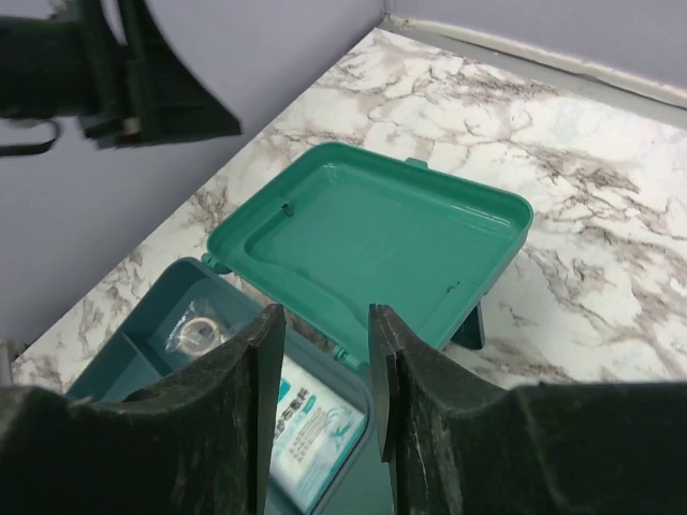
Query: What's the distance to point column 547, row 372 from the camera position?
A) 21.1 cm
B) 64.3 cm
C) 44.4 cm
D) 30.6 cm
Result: D
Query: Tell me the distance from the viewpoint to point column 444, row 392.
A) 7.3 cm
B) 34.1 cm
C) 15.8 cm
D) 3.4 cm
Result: A
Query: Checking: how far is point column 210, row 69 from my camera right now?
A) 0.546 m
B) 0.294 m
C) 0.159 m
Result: A
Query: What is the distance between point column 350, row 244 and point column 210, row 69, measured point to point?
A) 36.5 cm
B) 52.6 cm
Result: A
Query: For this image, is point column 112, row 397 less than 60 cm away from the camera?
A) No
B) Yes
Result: B
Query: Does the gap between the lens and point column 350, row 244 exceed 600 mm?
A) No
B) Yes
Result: A
